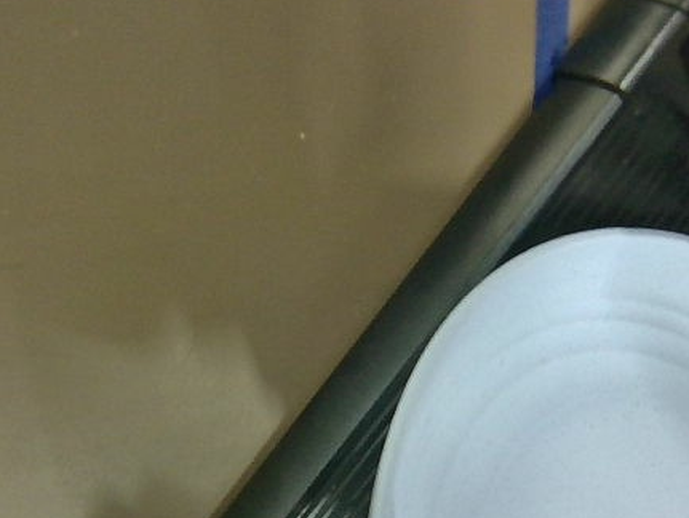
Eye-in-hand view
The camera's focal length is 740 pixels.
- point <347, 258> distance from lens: 0.194 metres
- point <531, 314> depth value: 0.192 metres
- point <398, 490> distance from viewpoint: 0.169 metres
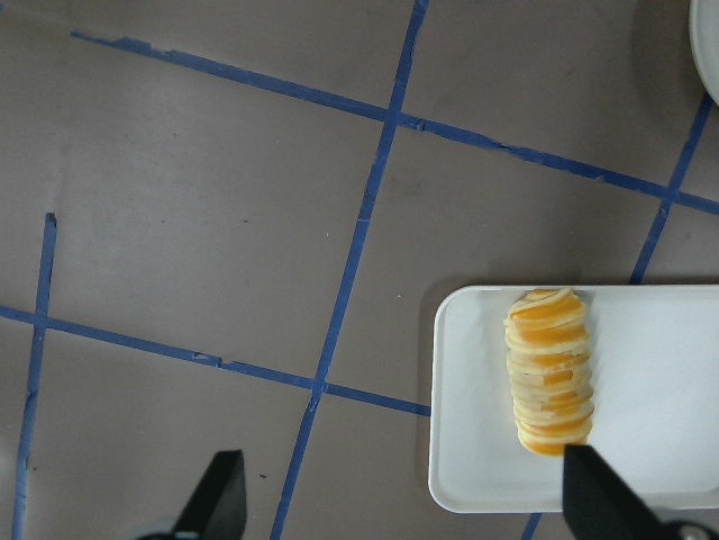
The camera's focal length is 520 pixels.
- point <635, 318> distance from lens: 0.447 metres
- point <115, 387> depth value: 0.457 metres
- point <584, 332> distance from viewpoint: 0.419 metres
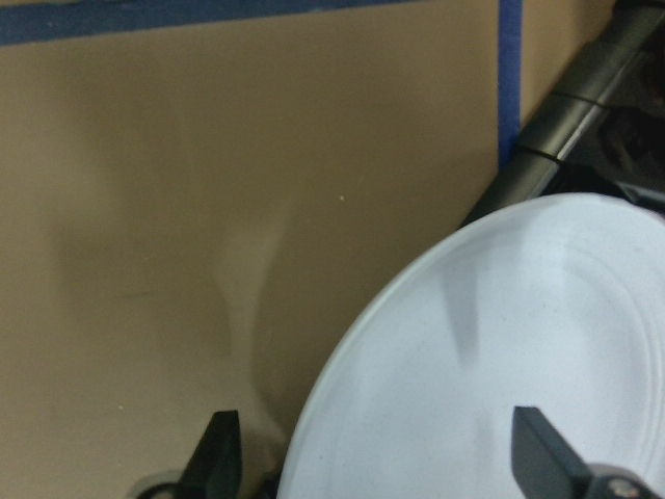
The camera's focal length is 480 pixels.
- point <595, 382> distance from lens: 0.202 metres
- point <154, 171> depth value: 0.148 metres
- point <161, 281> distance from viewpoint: 0.158 metres
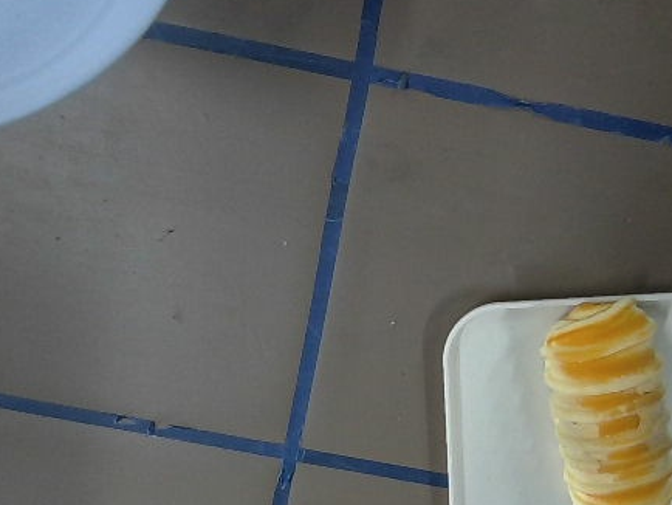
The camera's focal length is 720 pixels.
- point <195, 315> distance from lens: 0.438 metres
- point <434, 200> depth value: 0.414 metres
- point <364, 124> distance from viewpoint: 0.408 metres
